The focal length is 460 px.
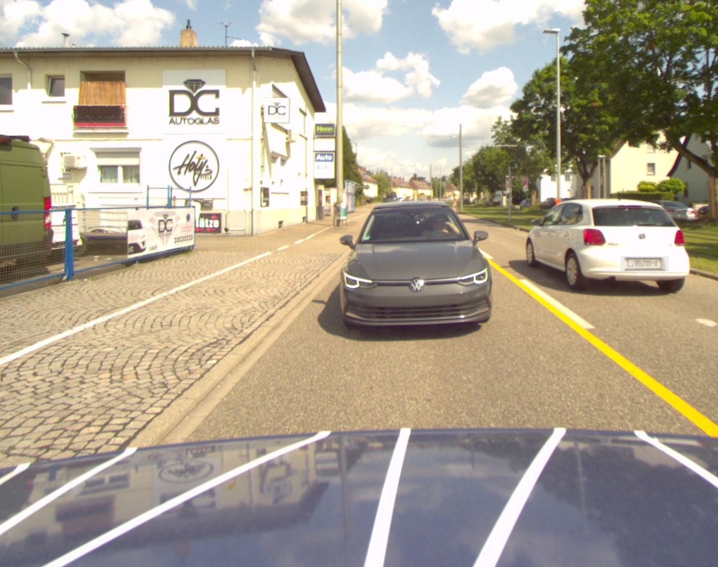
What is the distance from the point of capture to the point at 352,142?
2810 inches

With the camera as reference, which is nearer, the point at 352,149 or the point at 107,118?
the point at 107,118

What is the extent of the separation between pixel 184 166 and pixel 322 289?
12.0m

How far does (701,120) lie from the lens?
19.6 m

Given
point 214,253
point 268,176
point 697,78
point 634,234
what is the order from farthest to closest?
point 697,78 > point 268,176 > point 214,253 > point 634,234

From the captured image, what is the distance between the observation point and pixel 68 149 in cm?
1854

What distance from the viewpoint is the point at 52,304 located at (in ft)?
25.1

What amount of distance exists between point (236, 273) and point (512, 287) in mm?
5725

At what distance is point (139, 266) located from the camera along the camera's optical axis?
11.3 metres

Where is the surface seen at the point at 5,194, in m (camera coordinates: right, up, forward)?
(-5.94, 1.58, 8.30)

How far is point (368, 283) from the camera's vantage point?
501 centimetres

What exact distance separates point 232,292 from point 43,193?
4.10 meters

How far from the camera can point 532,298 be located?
23.3 ft

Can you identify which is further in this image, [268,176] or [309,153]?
[309,153]

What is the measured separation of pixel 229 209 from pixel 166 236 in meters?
6.93

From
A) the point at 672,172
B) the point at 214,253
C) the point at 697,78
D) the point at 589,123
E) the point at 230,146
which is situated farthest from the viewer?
the point at 672,172

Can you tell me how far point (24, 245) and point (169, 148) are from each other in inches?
415

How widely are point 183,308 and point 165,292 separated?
1407 mm

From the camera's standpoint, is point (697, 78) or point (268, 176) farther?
point (697, 78)

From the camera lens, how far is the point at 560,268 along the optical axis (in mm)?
7332

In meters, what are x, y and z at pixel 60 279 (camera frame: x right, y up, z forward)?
(-5.05, 0.15, 8.53)

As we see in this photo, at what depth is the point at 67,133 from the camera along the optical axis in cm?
1842

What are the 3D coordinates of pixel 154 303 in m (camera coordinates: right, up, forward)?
(-3.12, -0.24, 7.63)
